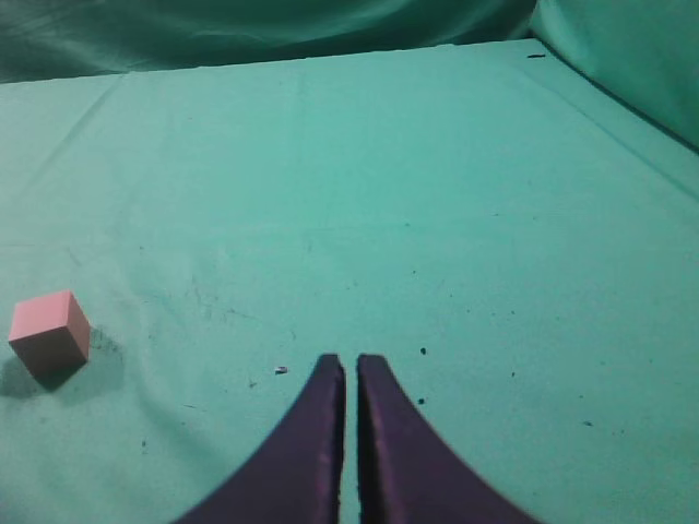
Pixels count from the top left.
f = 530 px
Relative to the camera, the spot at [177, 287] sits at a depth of 0.34 m.
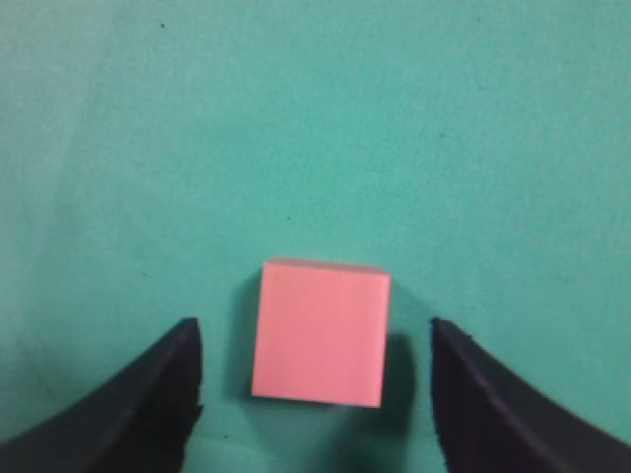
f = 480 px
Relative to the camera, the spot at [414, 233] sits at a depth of 0.15 m.
